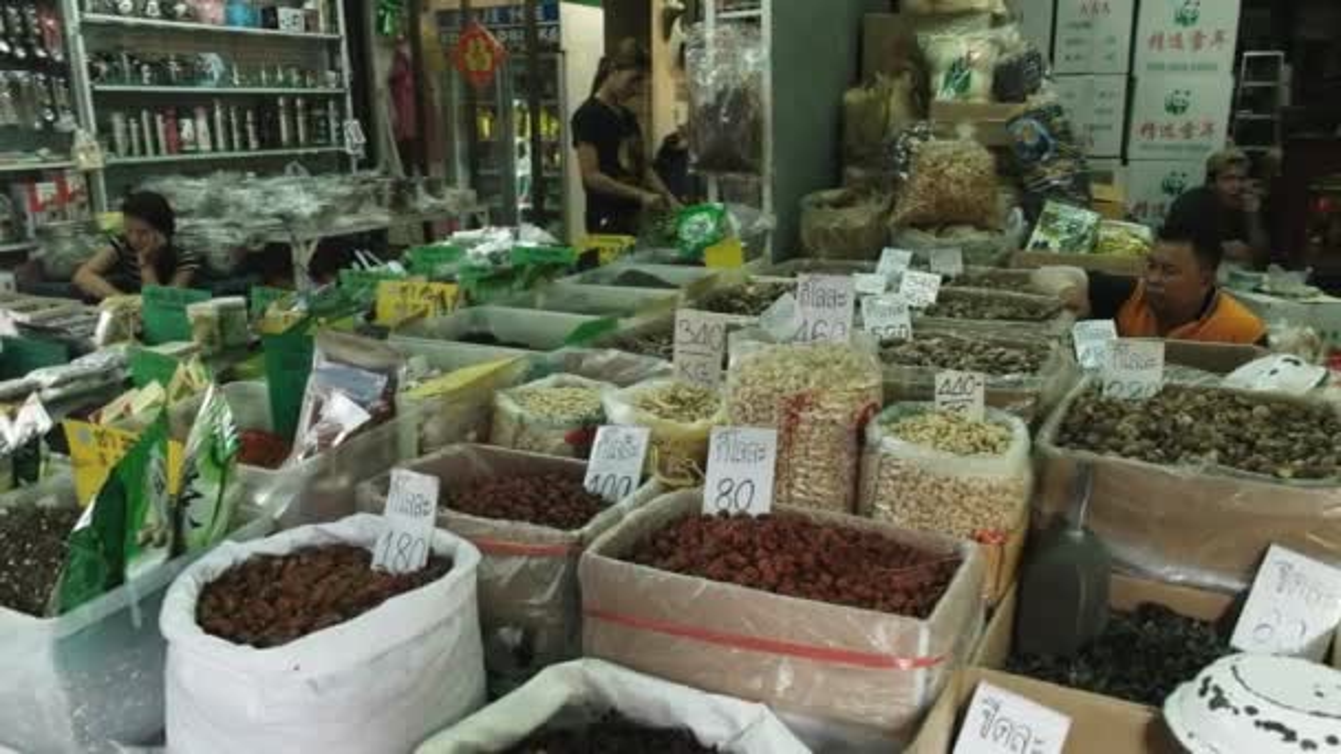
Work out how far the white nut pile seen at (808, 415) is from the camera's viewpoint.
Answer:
8.9 ft
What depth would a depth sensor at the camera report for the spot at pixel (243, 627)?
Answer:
7.2 ft
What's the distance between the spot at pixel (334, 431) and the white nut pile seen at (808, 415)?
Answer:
2.9 ft
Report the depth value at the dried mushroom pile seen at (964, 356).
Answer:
10.7 ft
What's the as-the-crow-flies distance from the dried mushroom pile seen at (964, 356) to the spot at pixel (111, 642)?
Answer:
6.1 ft
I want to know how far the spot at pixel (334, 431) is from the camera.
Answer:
9.1 ft
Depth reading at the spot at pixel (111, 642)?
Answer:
7.6 ft
